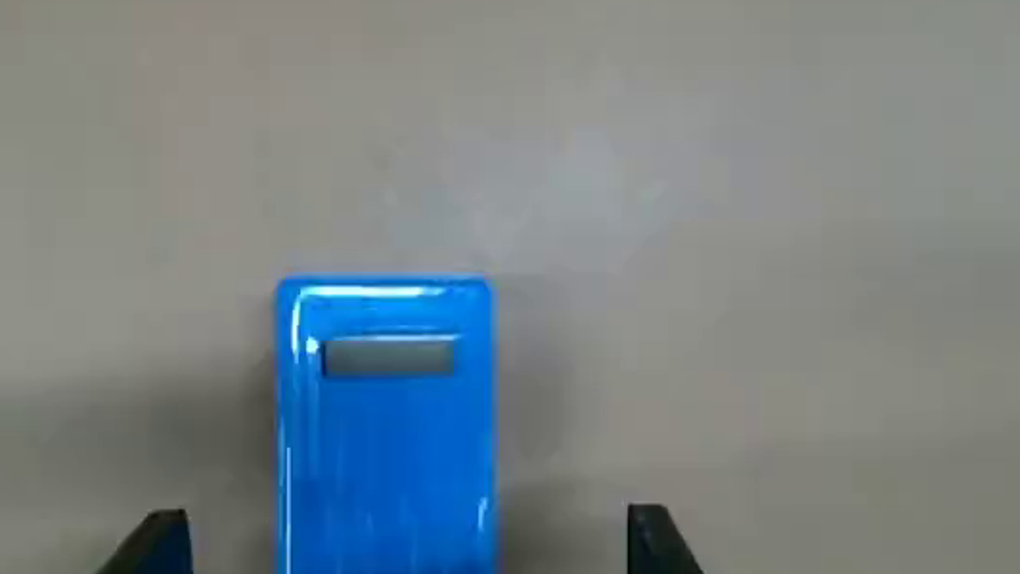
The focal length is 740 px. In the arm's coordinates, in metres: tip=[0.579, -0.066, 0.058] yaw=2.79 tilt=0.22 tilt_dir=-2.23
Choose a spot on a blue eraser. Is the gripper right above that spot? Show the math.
Blue eraser: at (387, 500)
Spot straight below the gripper: (415, 496)
Gap right in the image ≈ -0.006 m
Gap up in the image ≈ 0.000 m
Image right, in the arm's axes = (cos(yaw), sin(yaw)) = (cos(2.79), sin(2.79)) = (-0.939, 0.344)
Image up, in the arm's axes = (-sin(yaw), cos(yaw)) = (-0.344, -0.939)
Move = gap right × image right + gap up × image up = -0.006 × (-0.939, 0.344) + 0.000 × (-0.344, -0.939) = (0.006, -0.002) m
Target = tip + move = (0.579, -0.066) + (0.006, -0.002) = (0.585, -0.068) m
Distance to move = √(0.006² + (-0.002)²) = 0.006 m
Lined up (within 0.02 m)? 0.006 < 0.02, so yes
